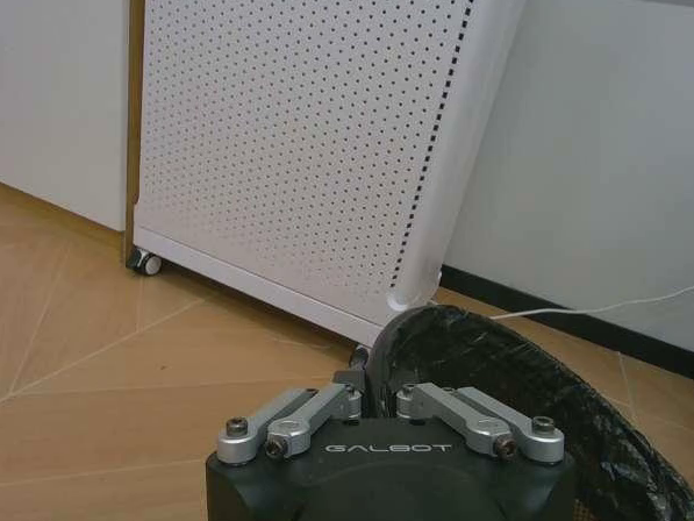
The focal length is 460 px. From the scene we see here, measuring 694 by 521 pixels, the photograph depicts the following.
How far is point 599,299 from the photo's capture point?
104.0 centimetres

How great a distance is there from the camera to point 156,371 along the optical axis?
0.665m

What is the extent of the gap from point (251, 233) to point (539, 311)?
698 millimetres

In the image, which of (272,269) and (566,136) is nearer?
(272,269)

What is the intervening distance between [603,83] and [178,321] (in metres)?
0.947

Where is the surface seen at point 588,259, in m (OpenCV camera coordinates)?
(0.547, -0.001, 1.027)

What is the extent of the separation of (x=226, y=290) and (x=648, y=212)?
893 mm

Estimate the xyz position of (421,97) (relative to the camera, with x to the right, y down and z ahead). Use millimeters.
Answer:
(98, -213, 603)

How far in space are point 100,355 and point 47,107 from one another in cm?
53.0

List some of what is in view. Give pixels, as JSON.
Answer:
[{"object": "trash bin", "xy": [522, 378]}]

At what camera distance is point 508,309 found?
112.2 cm

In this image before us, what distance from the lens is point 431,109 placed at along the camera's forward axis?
602 mm

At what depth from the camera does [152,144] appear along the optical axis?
81.9cm

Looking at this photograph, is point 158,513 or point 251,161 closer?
point 158,513

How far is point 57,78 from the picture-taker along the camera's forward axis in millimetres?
856

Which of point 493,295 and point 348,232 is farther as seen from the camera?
point 493,295

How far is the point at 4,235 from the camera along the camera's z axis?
3.107 ft

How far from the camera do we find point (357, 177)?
0.669 m
